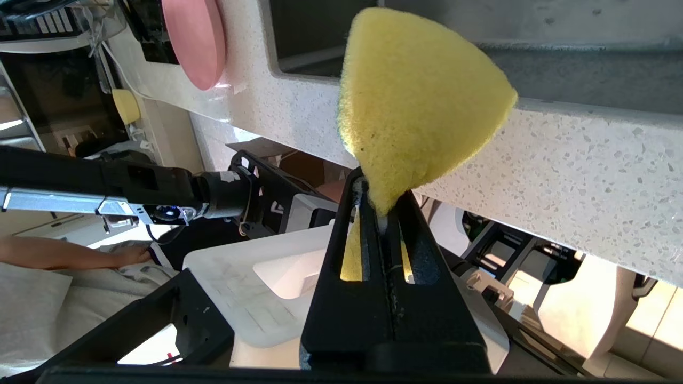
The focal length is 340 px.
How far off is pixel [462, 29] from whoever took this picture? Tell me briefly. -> The z-distance from the camera to pixel [462, 29] is 45.3cm.
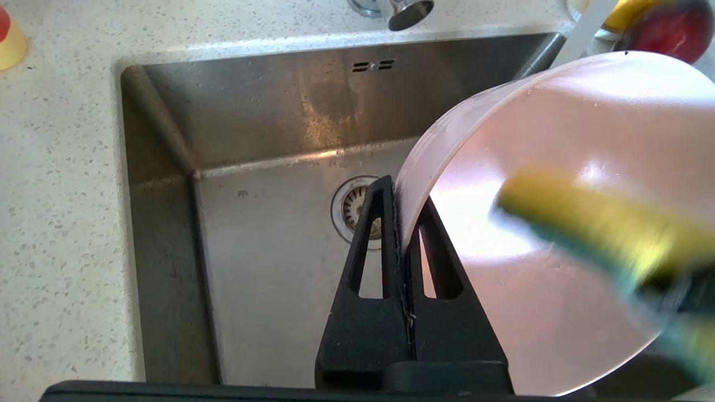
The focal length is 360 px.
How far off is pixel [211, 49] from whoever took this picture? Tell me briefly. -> The z-distance from the camera to pixel [211, 49] is 36.3cm.
